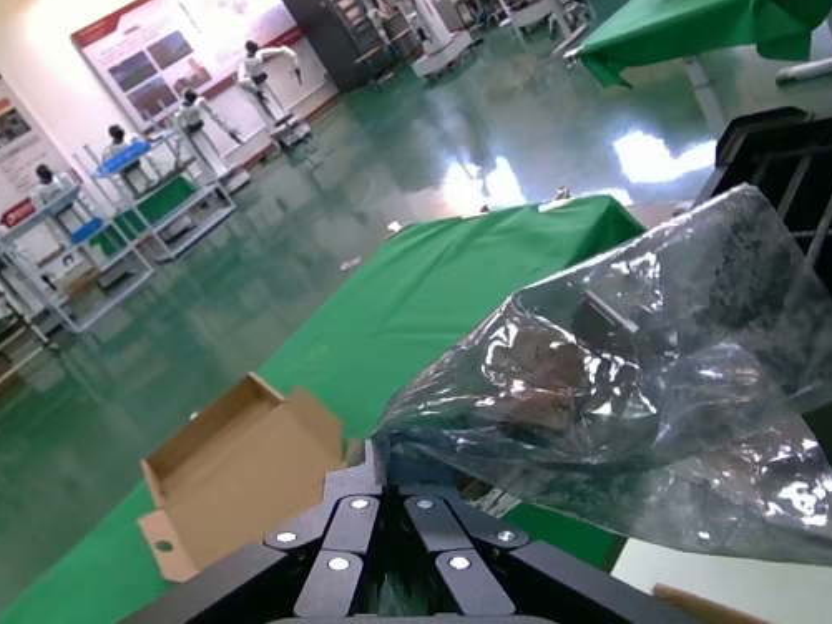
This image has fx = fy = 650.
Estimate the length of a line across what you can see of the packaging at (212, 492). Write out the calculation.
True size ~ 29.4 cm
Edge pixels: (150, 542), (324, 406)
Size in the image = sqrt((324 - 150)**2 + (542 - 406)**2) = 221 px
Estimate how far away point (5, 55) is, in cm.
742.3
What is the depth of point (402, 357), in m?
1.040
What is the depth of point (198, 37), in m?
8.411
